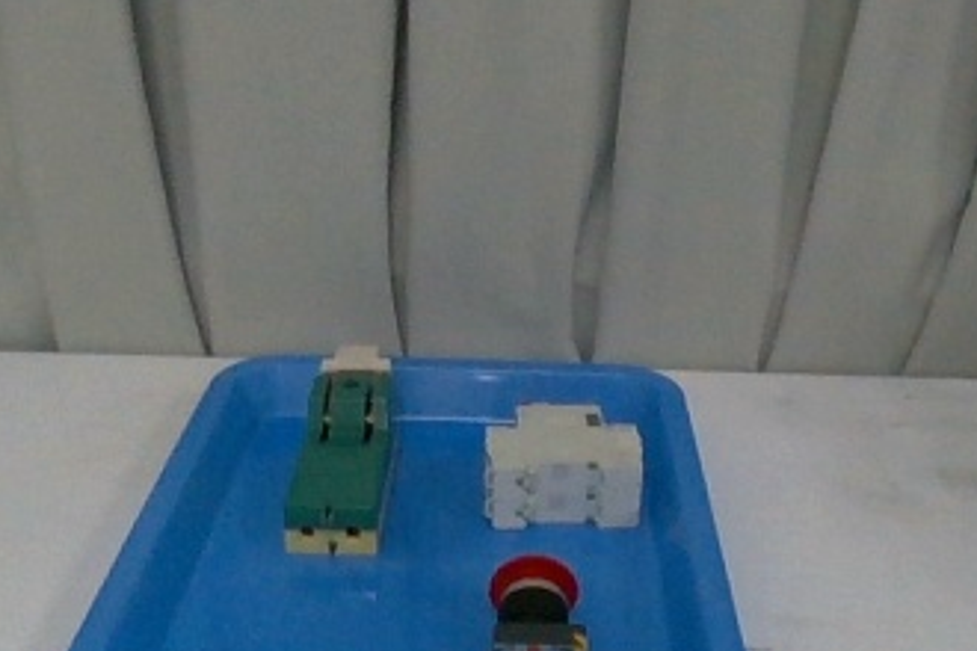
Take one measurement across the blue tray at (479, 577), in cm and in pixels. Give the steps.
Actual span ≈ 25.8 cm
Opposite edges: (116, 564), (726, 586)
Apparent span = √((726 − 116)² + (586 − 564)²) = 610 px
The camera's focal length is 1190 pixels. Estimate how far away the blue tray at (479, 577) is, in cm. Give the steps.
Distance from the camera = focal length × actual span / apparent span = 1190 × 25.8 / 610 = 50.3 cm
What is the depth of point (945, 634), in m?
0.52
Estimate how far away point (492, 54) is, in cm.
60.9
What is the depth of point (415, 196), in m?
0.65
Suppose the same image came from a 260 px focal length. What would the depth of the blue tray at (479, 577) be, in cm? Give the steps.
Distance from the camera = focal length × actual span / apparent span = 260 × 25.8 / 610 = 11.0 cm
